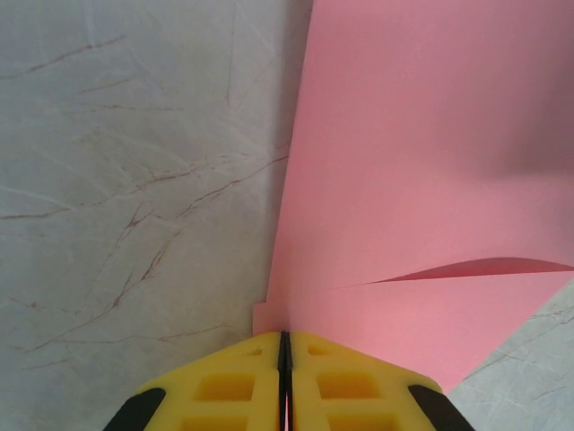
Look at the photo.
Question: distance from camera to the paper located at x=421, y=180? No need to be exact.
Answer: About 9 cm

Question: What's the length of the vector from the spot at x=412, y=383 to the paper located at x=421, y=180? No need to be exact.
Answer: About 5 cm

Question: I want to know how far the spot at x=439, y=382 is from the spot at x=247, y=145. No need to be exact.
Answer: About 10 cm

Question: Give me the range from the camera to the spot at x=247, y=76. No need to be exact.
Answer: About 7 cm

